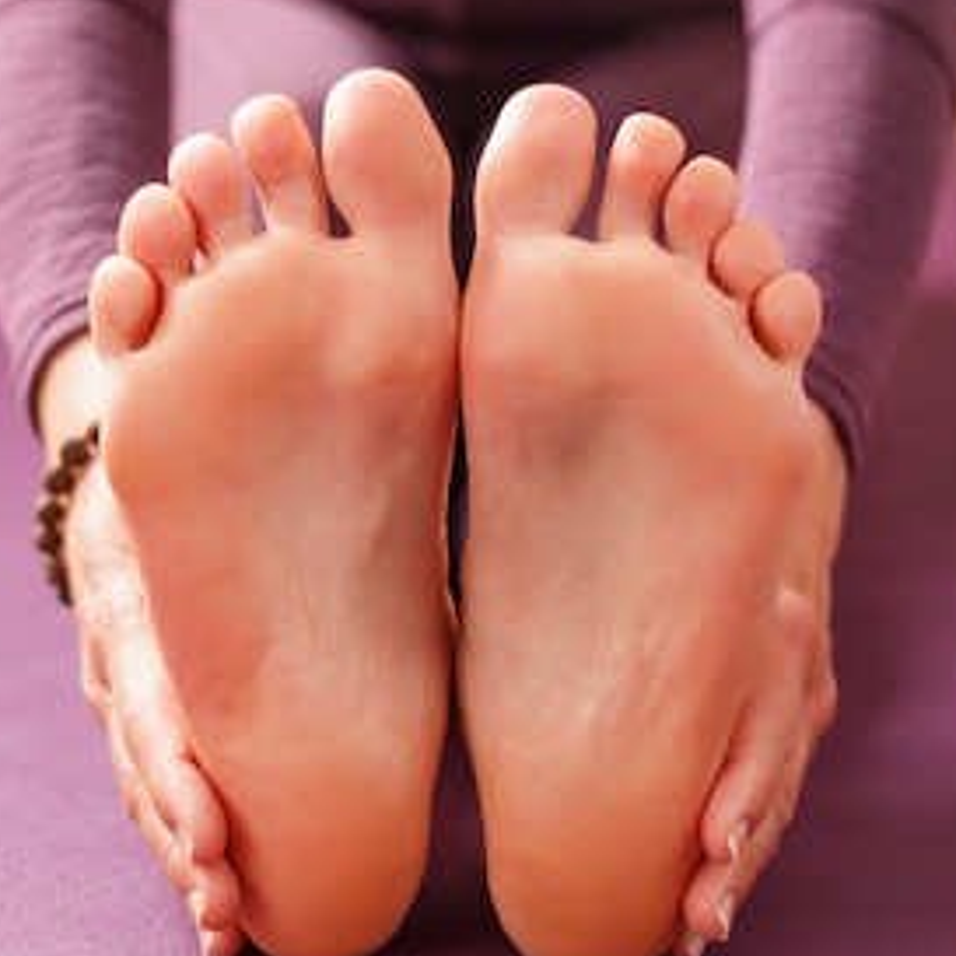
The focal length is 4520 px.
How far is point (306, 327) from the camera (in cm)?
114.0
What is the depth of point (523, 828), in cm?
116.3
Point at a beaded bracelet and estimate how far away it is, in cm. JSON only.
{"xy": [61, 506], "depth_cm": 128.1}
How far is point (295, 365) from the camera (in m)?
1.142
